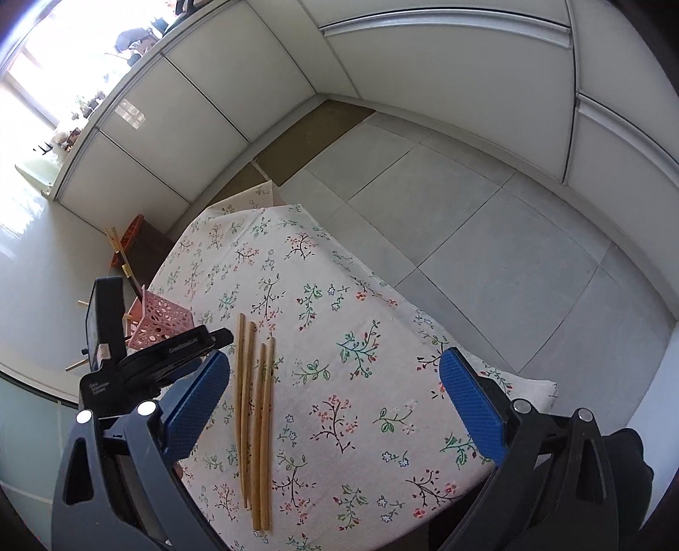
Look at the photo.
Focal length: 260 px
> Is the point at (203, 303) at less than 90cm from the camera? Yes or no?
Yes
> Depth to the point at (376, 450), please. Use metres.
0.187
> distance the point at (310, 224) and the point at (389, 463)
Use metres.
0.334
